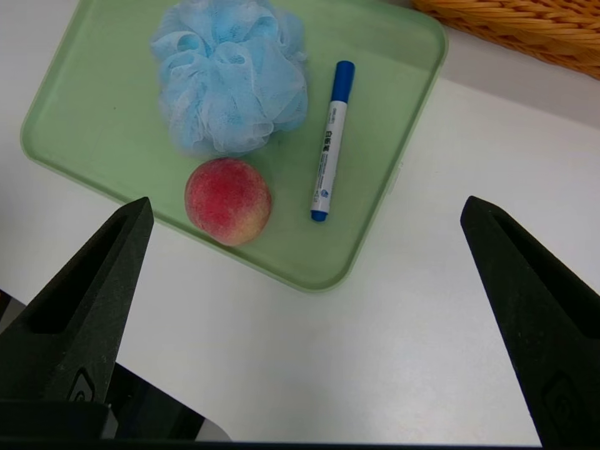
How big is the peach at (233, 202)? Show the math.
Actual span ≈ 7.3 cm
Endpoints: (192, 174), (265, 225)
Span in pixels = √((265 - 192)² + (225 - 174)²) = 89 px
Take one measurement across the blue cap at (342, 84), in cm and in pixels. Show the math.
Actual span ≈ 3.7 cm
Endpoints: (340, 101), (347, 61)
Span in pixels = √((347 - 340)² + (101 - 61)²) = 41 px
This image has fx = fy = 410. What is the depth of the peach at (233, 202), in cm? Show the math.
Depth = focal length · actual span / span in pixels = 410 · 7.3 / 89 = 33.6 cm
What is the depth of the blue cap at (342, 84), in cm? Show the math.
Depth = focal length · actual span / span in pixels = 410 · 3.7 / 41 = 37.0 cm
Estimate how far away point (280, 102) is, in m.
0.30
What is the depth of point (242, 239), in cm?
33.8
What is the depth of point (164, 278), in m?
0.40
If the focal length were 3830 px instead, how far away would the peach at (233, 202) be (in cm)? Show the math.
Depth = focal length · actual span / span in pixels = 3830 · 7.3 / 89 = 314.1 cm
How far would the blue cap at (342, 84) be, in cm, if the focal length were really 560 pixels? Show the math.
Depth = focal length · actual span / span in pixels = 560 · 3.7 / 41 = 50.5 cm
